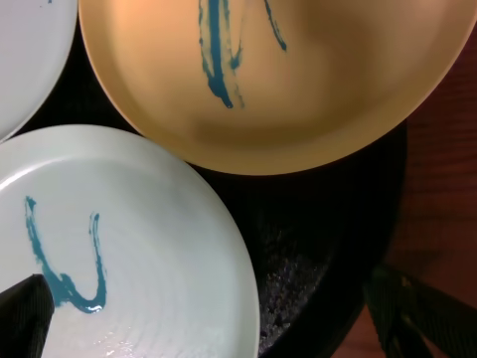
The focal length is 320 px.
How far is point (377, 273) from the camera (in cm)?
9.1
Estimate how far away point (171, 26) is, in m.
0.172
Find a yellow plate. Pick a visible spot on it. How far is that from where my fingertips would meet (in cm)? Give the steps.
Where the fingertips would meet: pixel (199, 296), depth ≈ 9.5 cm
Yellow plate: pixel (263, 85), depth ≈ 16.7 cm
Ahead = object depth - fingertip depth = 16.7 - 9.5 = 7.2 cm
Right of the fingertips ≈ 3.3 cm
Down from the fingertips ≈ -8.3 cm
Straight-line distance = √(ahead² + right² + down²) = √(7.2² + 3.3² + (-8.3)²) = 11.5 cm
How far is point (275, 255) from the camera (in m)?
0.176
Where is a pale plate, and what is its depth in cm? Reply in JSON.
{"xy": [179, 312], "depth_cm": 17.1}
